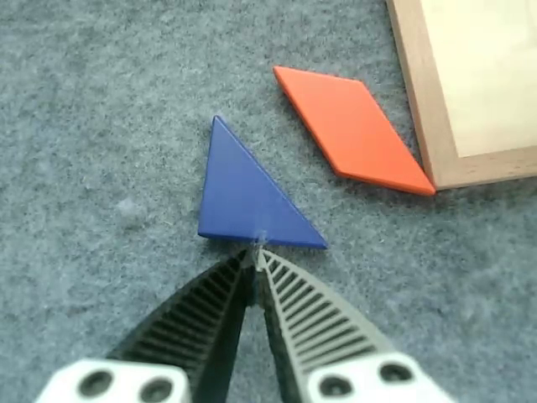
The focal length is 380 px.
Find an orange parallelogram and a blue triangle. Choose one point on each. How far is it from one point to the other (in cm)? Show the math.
Orange parallelogram: at (352, 130), depth ≈ 13.4 cm
Blue triangle: at (243, 196), depth ≈ 13.4 cm
Offset in the image plane ≈ 4.5 cm
Depth offset = 13.4 - 13.4 = 0.0 cm
Total distance = sqrt(offset in the image plane^2 + depth offset^2) = sqrt(4.5^2 + 0.0^2) = 4.5 cm
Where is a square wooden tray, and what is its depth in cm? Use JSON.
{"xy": [423, 83], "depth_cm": 13.8}
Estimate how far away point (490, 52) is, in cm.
14.0
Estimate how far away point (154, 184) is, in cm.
14.9
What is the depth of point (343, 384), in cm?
7.2
